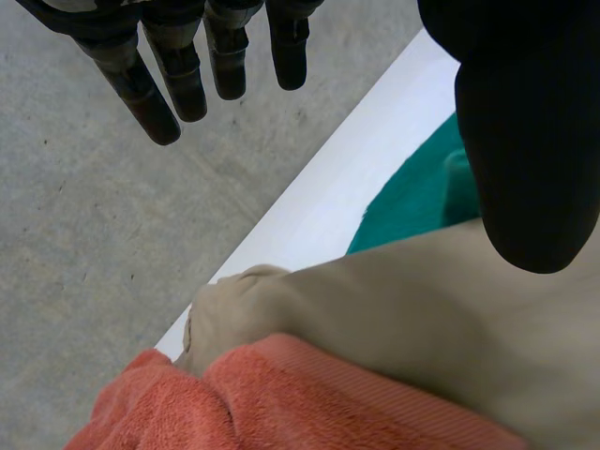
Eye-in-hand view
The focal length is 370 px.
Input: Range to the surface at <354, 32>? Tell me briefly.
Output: The depth at the surface at <354, 32> is 77.8 cm.
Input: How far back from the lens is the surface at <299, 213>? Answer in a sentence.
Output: The surface at <299, 213> has a depth from the camera of 55.3 cm.
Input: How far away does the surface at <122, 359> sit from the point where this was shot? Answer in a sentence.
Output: The z-distance from the camera to the surface at <122, 359> is 57.0 cm.
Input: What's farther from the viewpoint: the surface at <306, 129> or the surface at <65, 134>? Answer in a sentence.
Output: Between the surface at <306, 129> and the surface at <65, 134>, the greater distance from the camera belongs to the surface at <306, 129>.
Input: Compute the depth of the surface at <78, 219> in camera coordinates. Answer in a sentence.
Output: The range from the camera to the surface at <78, 219> is 53.5 cm.
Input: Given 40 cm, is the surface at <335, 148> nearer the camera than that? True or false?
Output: false
